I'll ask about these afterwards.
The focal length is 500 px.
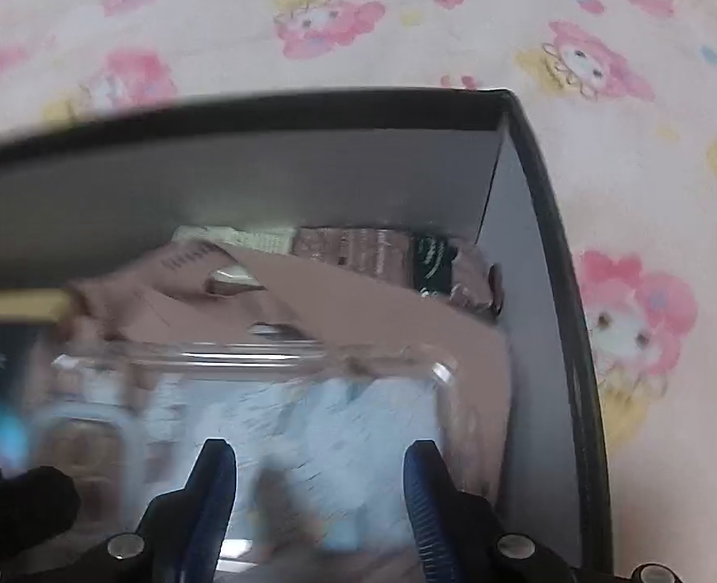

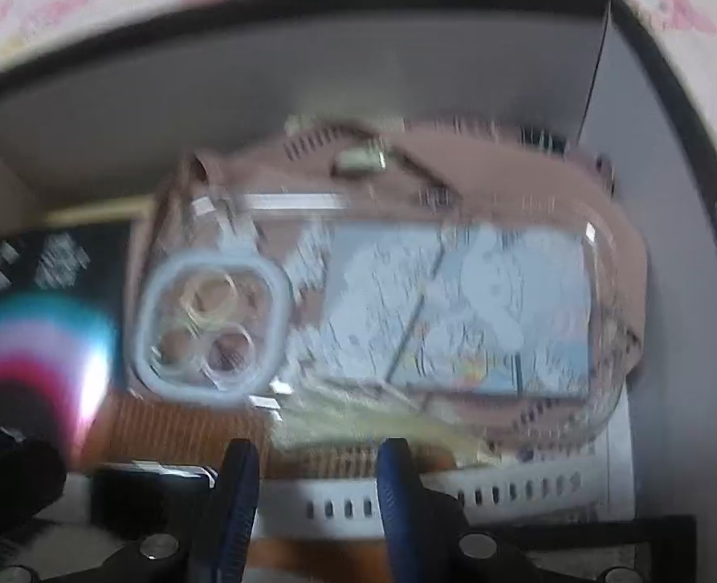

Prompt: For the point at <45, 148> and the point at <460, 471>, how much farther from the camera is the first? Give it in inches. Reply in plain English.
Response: By about 3 in.

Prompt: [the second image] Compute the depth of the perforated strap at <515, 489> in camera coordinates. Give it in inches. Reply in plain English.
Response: Depth: 5 in.

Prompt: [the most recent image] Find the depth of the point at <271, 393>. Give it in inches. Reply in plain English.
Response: Depth: 5 in.

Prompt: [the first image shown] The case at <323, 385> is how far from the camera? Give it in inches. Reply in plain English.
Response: I'd say 6 in.

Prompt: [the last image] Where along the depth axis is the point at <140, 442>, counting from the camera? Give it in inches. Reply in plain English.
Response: Roughly 5 in.

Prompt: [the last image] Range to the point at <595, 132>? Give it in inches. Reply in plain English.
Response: The camera is 7 in from the point at <595, 132>.

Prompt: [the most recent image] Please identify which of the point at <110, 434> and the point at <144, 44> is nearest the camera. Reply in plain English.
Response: The point at <110, 434>.

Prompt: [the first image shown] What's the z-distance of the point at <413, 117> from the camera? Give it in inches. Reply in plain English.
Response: Maybe 6 in.

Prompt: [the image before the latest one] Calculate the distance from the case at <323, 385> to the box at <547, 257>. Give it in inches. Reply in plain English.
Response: Just about 3 in.

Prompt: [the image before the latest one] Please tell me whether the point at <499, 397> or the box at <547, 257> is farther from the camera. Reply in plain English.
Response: The point at <499, 397> is the farther one.

